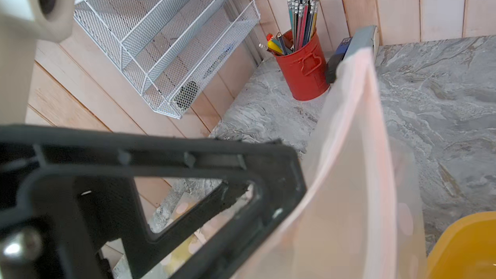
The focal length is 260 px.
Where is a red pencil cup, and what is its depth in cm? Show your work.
Location: (302, 65)
Opposite edges: (298, 50), (318, 95)
Apparent size = √((318 − 298)² + (95 − 50)²) = 49 px
True size ≈ 10.7 cm
Distance = focal length × true size ÷ apparent size = 260 × 10.7 ÷ 49 = 56.8 cm
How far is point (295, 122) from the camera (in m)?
0.578
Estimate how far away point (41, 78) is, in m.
0.514
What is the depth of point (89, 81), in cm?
56.6
